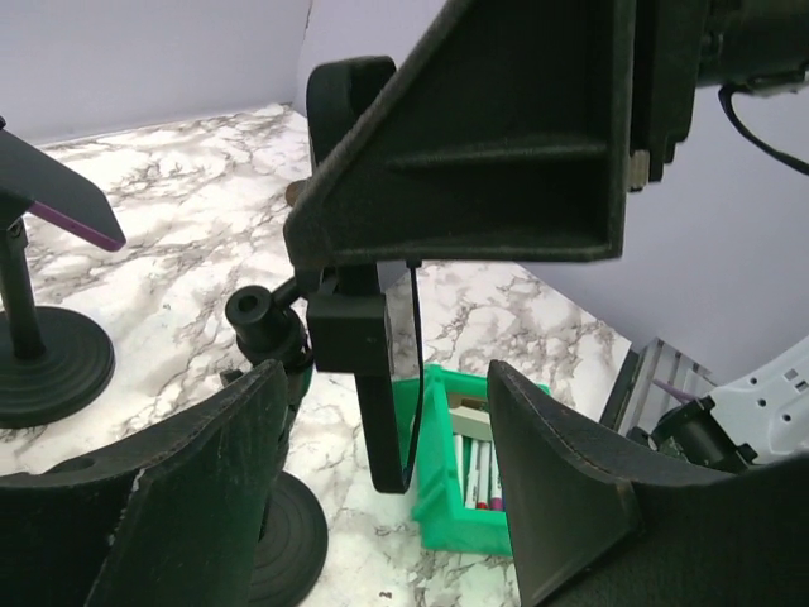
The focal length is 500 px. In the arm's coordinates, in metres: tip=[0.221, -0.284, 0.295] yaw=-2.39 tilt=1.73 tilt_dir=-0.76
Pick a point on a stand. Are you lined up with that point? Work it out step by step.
Stand: at (57, 354)
Spot straight below the gripper: (386, 372)
Offset right in the image: about -0.204 m
Offset up in the image: about 0.174 m
Image right, in the arm's axes = (cos(yaw), sin(yaw)) = (cos(-2.39), sin(-2.39)) = (-0.731, -0.683)
Image up, in the arm's axes = (-sin(yaw), cos(yaw)) = (0.683, -0.731)
Move = offset right * image right + offset up * image up = -0.204 * (-0.731, -0.683) + 0.174 * (0.683, -0.731) = (0.268, 0.012) m
New position = tip + move = (0.221, -0.284) + (0.268, 0.012) = (0.489, -0.272) m
Distance to move = sqrt(0.268^2 + 0.012^2) = 0.268 m
Lined up (within 0.02 m)? 0.268 >= 0.02, so no
